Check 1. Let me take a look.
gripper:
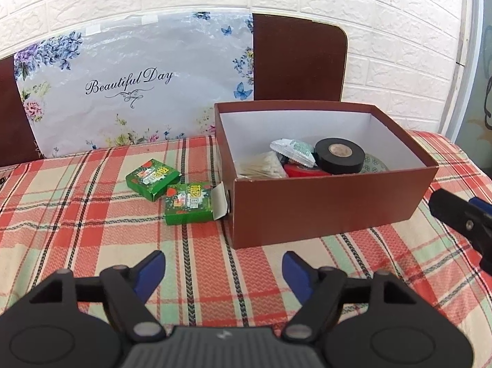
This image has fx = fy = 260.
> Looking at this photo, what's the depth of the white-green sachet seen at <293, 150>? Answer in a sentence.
The white-green sachet seen at <293, 150> appears at a camera distance of 35.4 centimeters.
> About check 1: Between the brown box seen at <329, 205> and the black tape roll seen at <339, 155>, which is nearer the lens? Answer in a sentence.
Out of the black tape roll seen at <339, 155> and the brown box seen at <329, 205>, closest to the camera is the brown box.
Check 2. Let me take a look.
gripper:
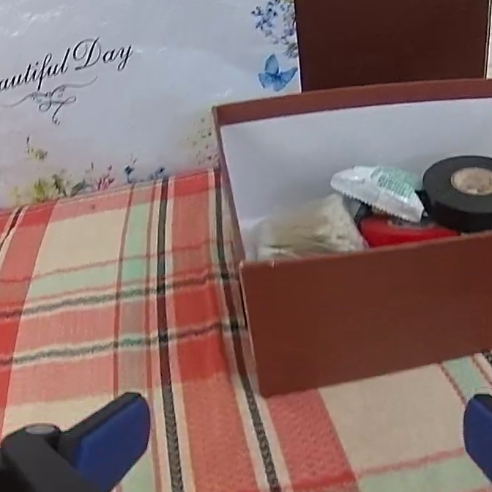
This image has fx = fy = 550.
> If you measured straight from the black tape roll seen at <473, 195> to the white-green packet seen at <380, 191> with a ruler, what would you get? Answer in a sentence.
The straight-line distance between the black tape roll seen at <473, 195> and the white-green packet seen at <380, 191> is 6.5 centimeters.
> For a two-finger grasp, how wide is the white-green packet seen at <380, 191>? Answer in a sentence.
Side to side, the width of the white-green packet seen at <380, 191> is about 3.4 centimeters.
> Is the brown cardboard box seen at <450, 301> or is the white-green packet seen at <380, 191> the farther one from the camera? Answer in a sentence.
Of the pair the brown cardboard box seen at <450, 301> and the white-green packet seen at <380, 191>, the one farther out is the white-green packet.
